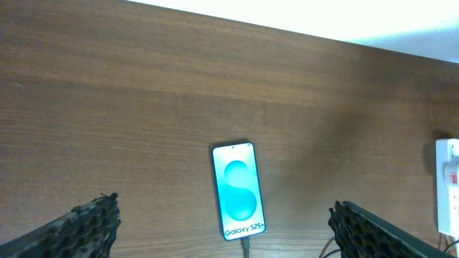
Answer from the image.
Seen from the wrist camera, the phone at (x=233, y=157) is offset from the fingertips by 6 millimeters right.
